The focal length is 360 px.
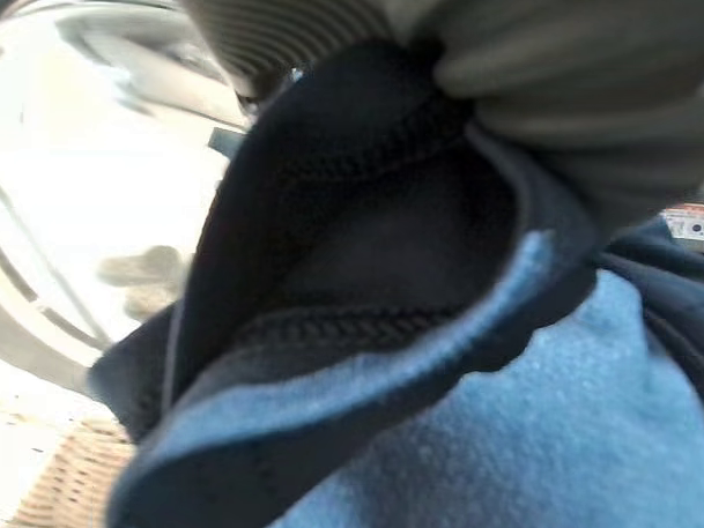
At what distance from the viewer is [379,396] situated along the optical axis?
0.05 m

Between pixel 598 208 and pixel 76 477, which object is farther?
pixel 76 477

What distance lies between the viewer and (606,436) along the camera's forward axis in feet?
0.21

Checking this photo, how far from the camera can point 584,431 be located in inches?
2.47

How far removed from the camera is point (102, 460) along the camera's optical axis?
18.0 centimetres

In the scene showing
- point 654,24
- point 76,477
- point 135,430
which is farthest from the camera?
point 76,477

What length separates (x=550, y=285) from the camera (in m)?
0.06

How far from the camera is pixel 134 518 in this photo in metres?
0.05

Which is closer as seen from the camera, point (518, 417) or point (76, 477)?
point (518, 417)

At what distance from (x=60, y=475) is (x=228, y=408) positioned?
0.20m

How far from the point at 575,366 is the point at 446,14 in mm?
65

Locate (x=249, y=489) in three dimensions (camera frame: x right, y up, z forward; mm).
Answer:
(-15, -33, 52)

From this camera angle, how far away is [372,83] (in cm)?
6.5

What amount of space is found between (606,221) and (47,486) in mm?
253

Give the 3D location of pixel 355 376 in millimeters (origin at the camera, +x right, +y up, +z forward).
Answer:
(1, -17, 54)

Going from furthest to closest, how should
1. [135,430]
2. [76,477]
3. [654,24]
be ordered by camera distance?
[76,477] > [135,430] > [654,24]

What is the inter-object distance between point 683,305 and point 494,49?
105mm

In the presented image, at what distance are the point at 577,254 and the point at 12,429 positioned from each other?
0.24 metres

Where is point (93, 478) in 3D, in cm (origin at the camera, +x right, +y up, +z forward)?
(-12.9, -10.8, 17.8)

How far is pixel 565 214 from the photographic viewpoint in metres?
0.06

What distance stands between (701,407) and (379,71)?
0.343 ft

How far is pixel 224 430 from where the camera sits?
0.05 metres
